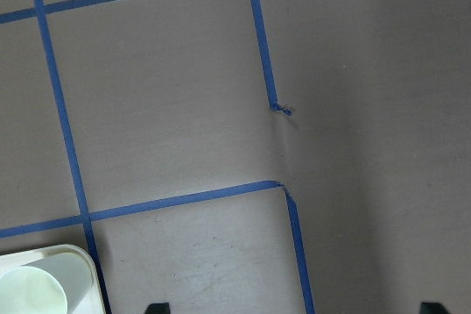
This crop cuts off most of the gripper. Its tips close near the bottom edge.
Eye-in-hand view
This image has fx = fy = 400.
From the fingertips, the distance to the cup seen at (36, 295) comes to 403 mm.
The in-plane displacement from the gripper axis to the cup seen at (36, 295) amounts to 269 mm to the left and 116 mm down.
